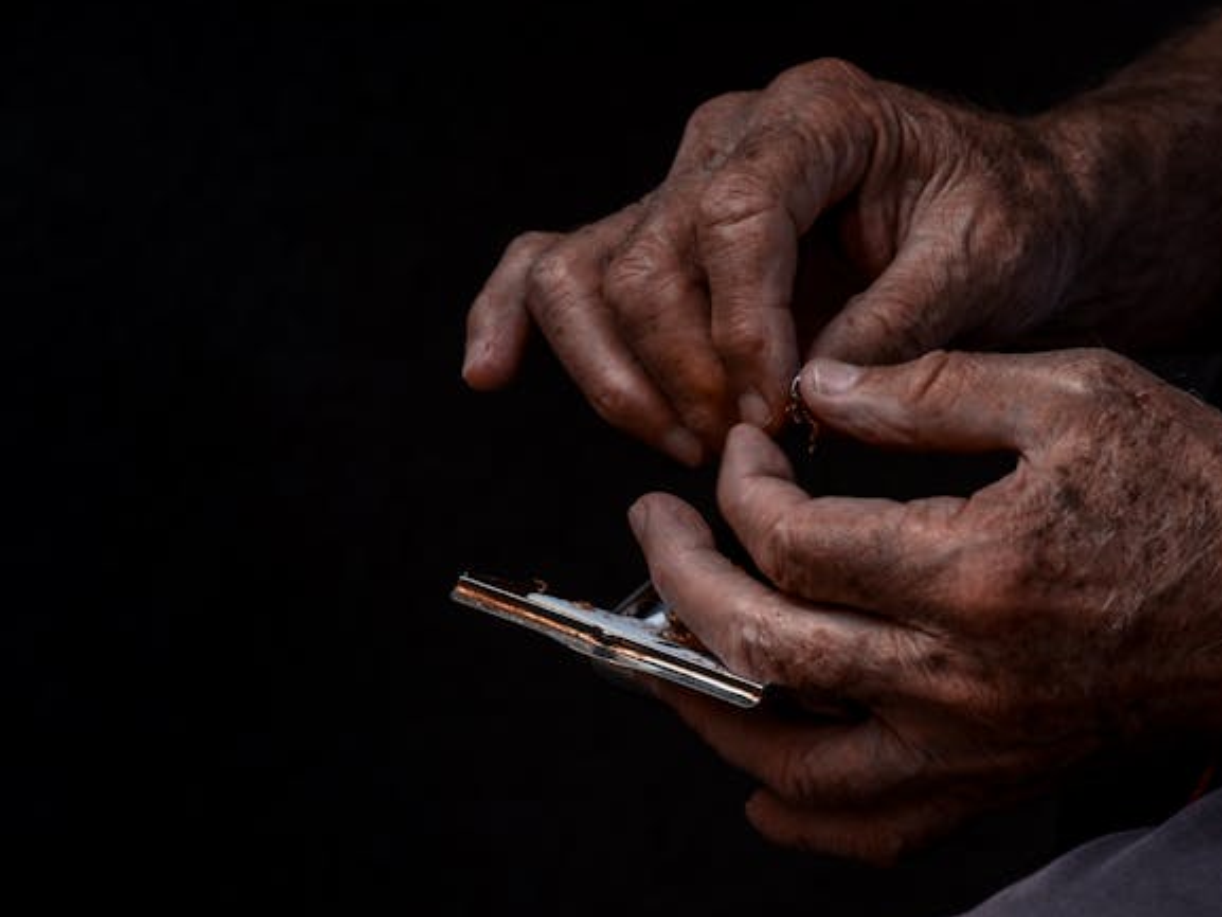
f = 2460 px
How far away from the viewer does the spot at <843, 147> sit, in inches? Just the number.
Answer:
25.7
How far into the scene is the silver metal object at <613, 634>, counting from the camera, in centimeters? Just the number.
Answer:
59.1
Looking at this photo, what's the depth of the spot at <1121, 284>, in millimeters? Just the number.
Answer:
738
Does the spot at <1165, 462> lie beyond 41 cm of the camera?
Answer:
yes
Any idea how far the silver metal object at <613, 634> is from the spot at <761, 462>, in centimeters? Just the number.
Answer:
5.7
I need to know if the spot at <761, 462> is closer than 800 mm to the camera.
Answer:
yes
